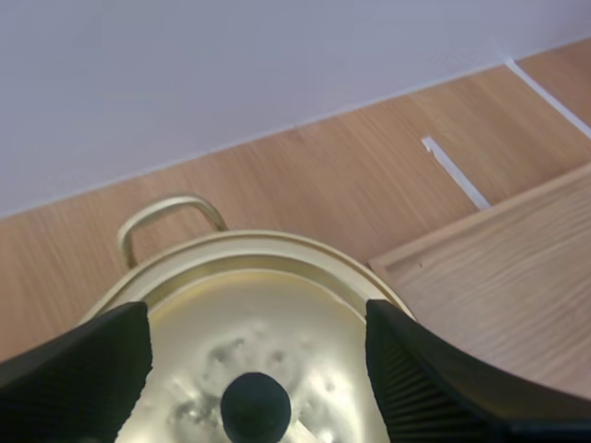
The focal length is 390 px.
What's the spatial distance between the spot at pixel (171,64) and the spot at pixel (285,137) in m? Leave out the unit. 0.127
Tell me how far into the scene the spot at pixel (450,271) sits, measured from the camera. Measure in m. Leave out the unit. 0.275
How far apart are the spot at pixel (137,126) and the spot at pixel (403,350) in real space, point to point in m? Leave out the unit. 0.243
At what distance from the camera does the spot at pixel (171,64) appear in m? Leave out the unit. 0.237
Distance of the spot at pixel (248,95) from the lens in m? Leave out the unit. 0.289
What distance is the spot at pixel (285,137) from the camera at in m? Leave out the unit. 0.341
